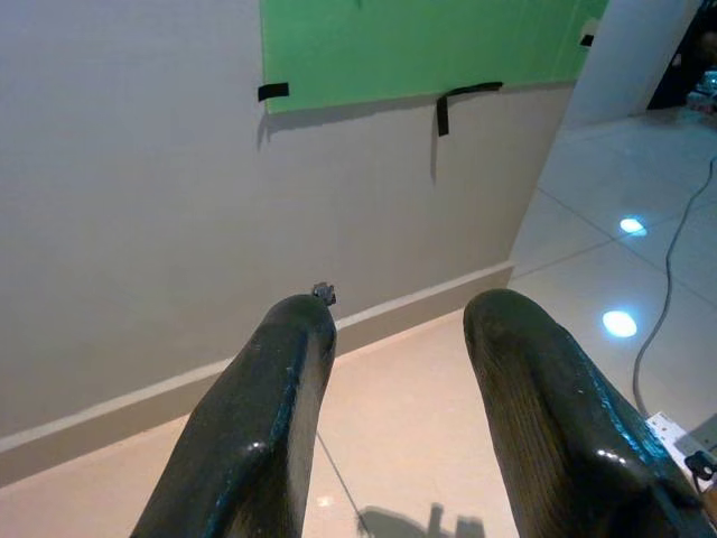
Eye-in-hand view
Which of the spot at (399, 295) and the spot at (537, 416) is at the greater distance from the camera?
the spot at (399, 295)
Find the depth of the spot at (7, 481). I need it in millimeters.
695 mm
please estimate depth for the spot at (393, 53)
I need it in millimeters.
582 mm
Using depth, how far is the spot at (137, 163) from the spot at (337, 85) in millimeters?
258 mm
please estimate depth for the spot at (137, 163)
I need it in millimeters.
515 mm
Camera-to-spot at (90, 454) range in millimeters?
752 mm
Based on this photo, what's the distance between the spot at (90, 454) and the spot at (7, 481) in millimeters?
109 mm
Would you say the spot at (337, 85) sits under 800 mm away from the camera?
yes
